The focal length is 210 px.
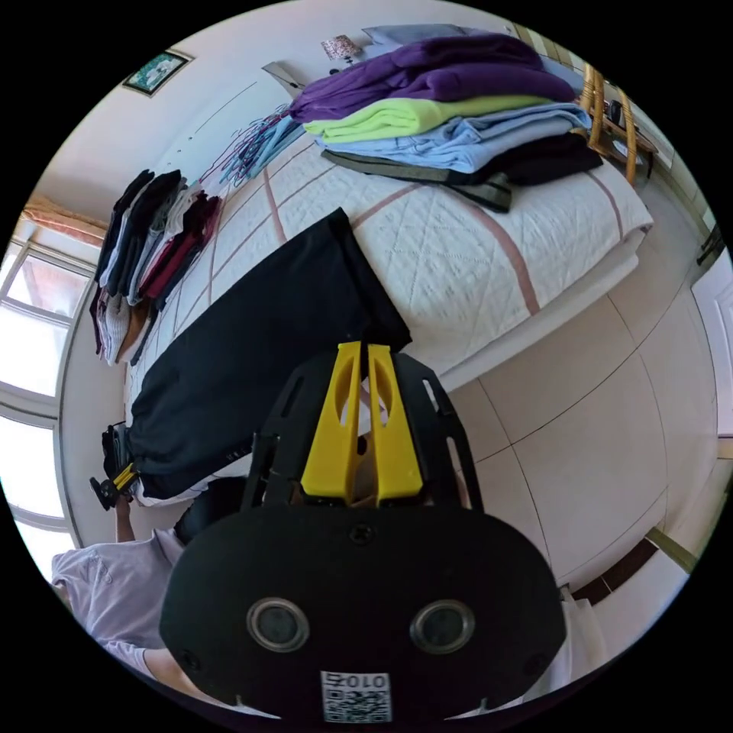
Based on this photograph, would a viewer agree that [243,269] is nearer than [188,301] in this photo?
Yes

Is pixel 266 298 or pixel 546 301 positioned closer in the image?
pixel 546 301

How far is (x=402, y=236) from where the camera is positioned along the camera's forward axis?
0.551 feet

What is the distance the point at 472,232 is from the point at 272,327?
217mm

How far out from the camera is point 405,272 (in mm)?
166

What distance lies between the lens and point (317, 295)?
196 millimetres

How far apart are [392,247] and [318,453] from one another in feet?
0.585

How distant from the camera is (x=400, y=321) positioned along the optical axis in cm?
16.6

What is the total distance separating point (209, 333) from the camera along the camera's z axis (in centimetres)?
27.6

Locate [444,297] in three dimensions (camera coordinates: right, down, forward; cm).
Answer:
(6.3, -6.2, 16.0)

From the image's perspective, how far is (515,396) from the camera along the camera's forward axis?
602 mm

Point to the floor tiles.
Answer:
(610, 412)

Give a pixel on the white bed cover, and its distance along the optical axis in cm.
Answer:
(473, 259), 14.6 cm

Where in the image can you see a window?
(33, 366)

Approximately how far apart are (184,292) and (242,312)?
1.241 feet

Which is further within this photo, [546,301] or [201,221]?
[201,221]

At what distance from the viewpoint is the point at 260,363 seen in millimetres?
226

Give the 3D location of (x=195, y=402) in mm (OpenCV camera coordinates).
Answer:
(-279, 45, 282)

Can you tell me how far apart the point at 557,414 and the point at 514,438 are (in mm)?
175

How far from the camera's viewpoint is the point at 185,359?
304 mm
